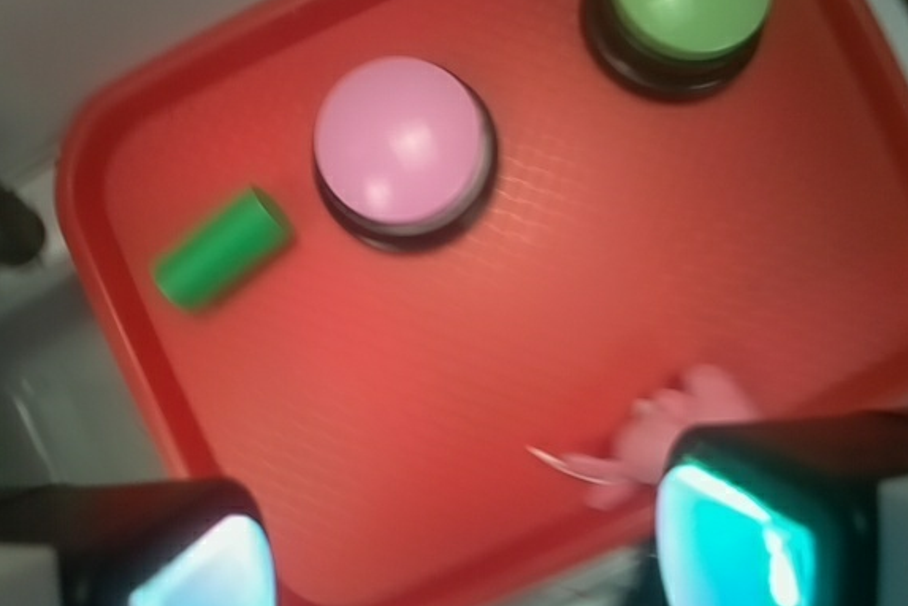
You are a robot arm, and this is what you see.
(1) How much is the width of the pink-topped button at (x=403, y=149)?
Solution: roughly 3.0 in
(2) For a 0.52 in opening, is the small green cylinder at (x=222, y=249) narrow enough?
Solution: no
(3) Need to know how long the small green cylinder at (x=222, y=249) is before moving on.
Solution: roughly 2.6 in
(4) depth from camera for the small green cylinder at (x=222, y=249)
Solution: roughly 9.3 in
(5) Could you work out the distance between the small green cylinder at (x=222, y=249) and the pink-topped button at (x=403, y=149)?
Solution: roughly 3.8 in
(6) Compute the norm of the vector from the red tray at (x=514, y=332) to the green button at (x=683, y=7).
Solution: roughly 6.4 in
